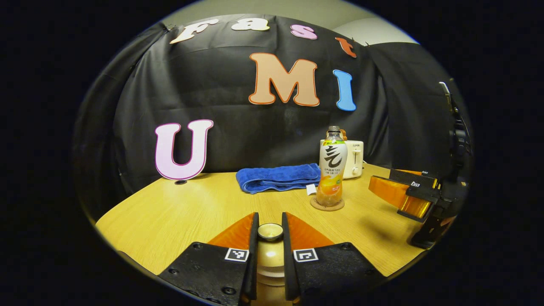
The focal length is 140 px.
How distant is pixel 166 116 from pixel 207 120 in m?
0.220

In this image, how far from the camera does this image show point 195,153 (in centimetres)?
52.4

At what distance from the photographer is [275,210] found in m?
0.278

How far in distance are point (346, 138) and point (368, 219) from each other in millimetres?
362

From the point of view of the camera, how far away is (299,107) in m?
0.568

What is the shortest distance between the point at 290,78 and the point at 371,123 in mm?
508

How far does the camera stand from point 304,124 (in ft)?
1.965

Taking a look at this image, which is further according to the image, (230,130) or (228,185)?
(230,130)

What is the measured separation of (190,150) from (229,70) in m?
0.449

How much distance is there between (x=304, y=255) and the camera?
0.066 metres

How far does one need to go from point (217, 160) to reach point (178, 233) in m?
0.450

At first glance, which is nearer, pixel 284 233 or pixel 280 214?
pixel 284 233

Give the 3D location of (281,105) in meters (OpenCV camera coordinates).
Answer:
(0.049, -0.249, 0.551)

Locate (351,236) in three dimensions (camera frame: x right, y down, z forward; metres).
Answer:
(0.134, 0.150, 0.157)

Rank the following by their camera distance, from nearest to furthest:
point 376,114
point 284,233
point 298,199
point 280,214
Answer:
point 284,233 → point 280,214 → point 298,199 → point 376,114

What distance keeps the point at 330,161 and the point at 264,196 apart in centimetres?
21.2

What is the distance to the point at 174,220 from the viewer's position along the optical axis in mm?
199

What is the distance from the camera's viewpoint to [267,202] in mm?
320

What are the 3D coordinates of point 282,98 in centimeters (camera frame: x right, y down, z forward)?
(5.3, -28.1, 53.8)

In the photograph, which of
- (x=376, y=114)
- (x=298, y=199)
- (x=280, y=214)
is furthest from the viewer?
(x=376, y=114)

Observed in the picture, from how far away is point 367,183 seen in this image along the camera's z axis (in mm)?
376

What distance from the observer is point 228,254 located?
6.4 cm

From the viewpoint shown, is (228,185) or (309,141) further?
(309,141)
